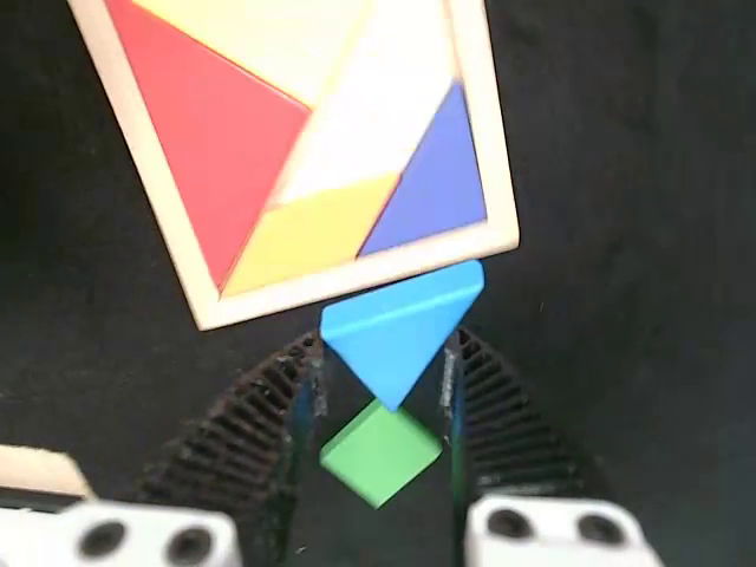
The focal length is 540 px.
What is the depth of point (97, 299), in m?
0.191
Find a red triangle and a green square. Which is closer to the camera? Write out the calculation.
Red triangle: pixel (207, 142), depth ~ 17.6 cm
Green square: pixel (380, 451), depth ~ 22.3 cm
Comparison: 17.6 < 22.3
Closer to the camera: red triangle
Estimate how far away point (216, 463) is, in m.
0.089
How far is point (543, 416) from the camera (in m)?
0.098
